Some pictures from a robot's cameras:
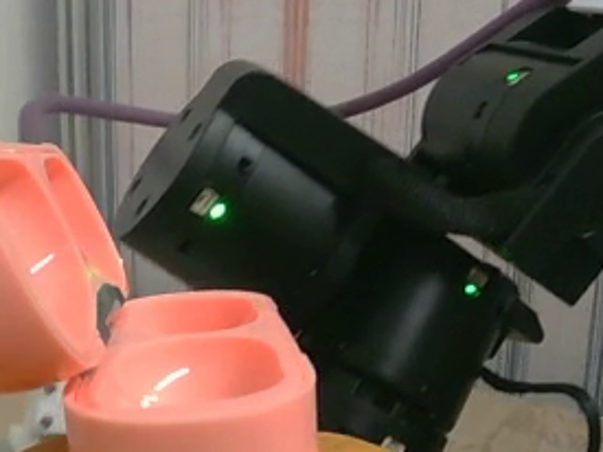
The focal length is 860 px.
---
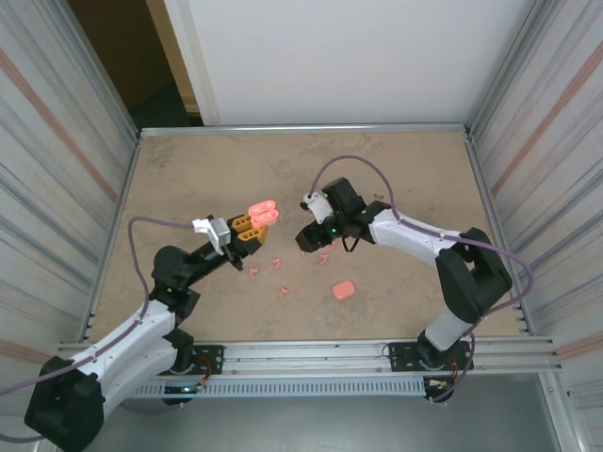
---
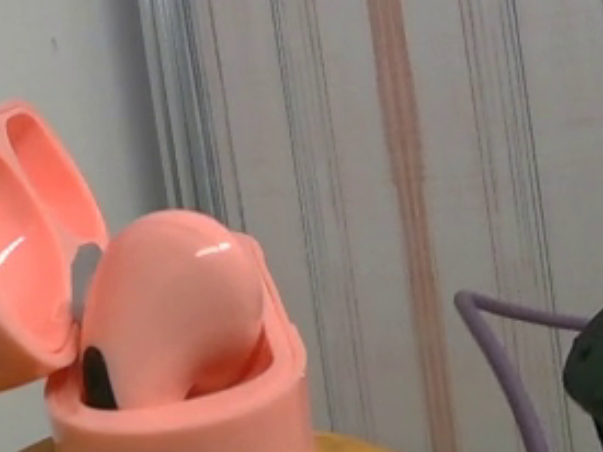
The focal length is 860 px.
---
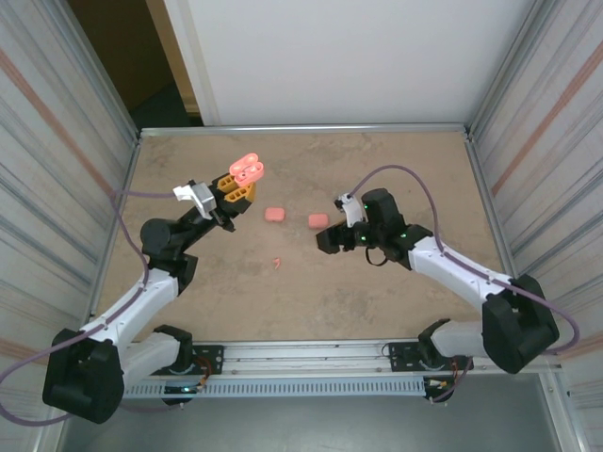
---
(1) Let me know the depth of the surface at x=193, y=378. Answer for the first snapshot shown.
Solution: approx. 7.3 cm
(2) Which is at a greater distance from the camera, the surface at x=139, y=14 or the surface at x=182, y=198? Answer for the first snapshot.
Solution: the surface at x=139, y=14
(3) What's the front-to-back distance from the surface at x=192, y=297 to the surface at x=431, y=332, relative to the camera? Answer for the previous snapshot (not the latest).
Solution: approx. 80.3 cm
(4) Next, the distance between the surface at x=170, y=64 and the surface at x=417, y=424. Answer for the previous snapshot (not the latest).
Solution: approx. 46.2 cm
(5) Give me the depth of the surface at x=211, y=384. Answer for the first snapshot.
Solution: approx. 7.3 cm
